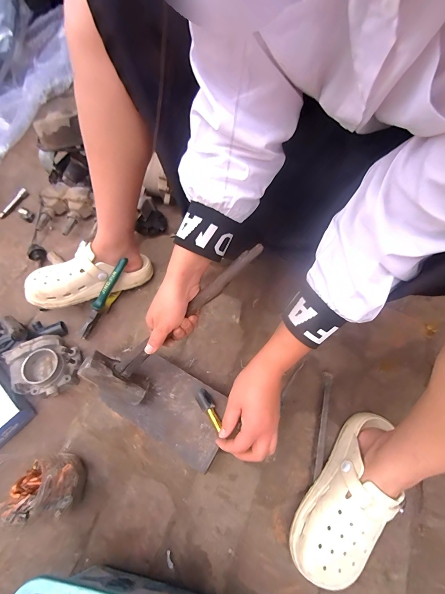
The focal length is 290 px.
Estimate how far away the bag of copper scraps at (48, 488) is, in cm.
45.1
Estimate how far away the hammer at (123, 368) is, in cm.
43.2
